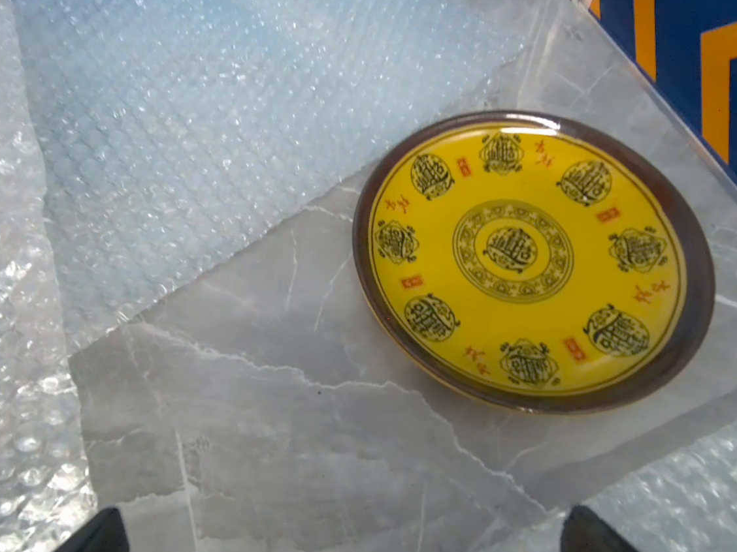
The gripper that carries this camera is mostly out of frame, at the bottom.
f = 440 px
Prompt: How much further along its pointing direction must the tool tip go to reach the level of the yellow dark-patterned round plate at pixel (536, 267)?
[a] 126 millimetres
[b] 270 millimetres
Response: [a] 126 millimetres

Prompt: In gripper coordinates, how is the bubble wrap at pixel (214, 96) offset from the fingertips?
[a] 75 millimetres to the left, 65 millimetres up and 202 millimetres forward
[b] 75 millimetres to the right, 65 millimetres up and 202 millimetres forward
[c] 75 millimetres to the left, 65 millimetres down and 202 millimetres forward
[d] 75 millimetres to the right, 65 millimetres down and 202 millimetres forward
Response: [a] 75 millimetres to the left, 65 millimetres up and 202 millimetres forward

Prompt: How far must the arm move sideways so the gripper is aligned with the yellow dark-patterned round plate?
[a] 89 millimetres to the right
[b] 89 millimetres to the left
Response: [a] 89 millimetres to the right

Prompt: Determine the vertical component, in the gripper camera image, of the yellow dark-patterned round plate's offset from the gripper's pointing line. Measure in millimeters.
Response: 2 millimetres up

